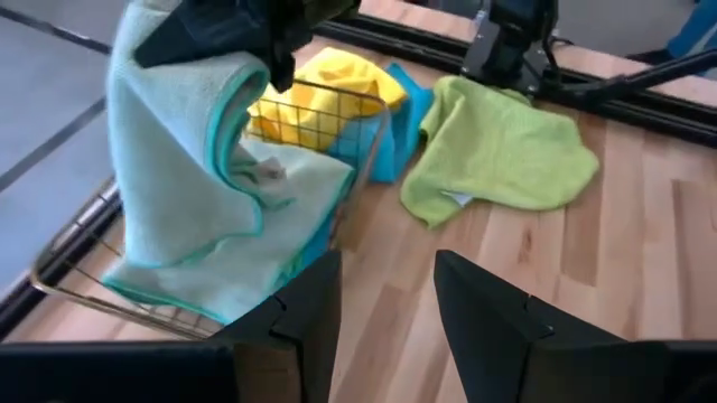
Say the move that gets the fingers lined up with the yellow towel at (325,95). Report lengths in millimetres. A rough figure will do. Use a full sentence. To point right at the yellow towel at (325,95), I need to shift 58 mm left and 28 mm up.
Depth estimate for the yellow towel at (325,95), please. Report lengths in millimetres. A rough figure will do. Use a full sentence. The yellow towel at (325,95) appears at a camera distance of 472 mm.
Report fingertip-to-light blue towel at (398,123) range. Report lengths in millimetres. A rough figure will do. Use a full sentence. The distance separating the light blue towel at (398,123) from the fingertips is 434 mm.
